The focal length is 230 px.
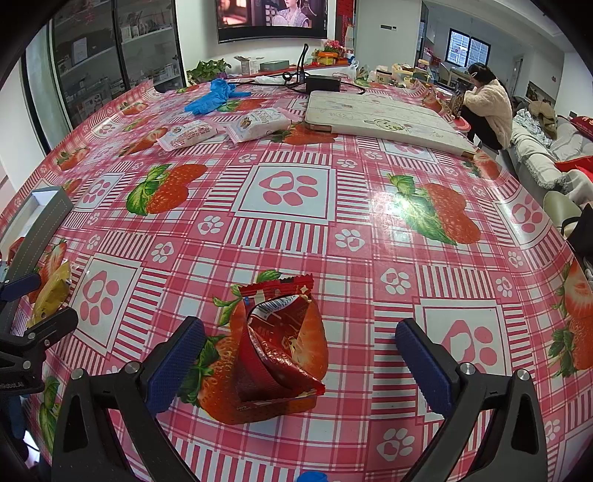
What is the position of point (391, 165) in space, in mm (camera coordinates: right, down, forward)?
(94, -89, 207)

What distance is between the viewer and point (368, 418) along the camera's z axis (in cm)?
8.5

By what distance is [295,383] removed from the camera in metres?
0.074

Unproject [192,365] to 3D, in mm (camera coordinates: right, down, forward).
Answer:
(-55, 58, 100)

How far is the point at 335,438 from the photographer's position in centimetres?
8.0

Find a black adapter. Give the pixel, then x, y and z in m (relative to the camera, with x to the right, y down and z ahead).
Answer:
(322,83), at (0.044, -0.325, 0.346)

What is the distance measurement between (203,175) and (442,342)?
23.2 cm

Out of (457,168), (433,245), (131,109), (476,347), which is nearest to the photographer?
(476,347)

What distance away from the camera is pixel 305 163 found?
202 mm

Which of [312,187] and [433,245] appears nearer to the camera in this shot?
[433,245]

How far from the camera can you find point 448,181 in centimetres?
19.6

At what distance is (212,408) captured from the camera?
0.287 ft

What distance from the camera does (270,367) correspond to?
0.248ft

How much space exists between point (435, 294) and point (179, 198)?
21.1cm

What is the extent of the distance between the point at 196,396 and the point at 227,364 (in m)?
0.025

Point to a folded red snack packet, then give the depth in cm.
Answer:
[278,340], 9.1 cm

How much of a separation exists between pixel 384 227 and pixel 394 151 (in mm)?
132

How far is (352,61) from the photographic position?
8.768 ft

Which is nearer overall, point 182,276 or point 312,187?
point 182,276

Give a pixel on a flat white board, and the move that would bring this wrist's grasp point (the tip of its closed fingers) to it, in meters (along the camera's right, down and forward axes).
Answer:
(382, 119), offset (0.115, -0.223, 0.134)
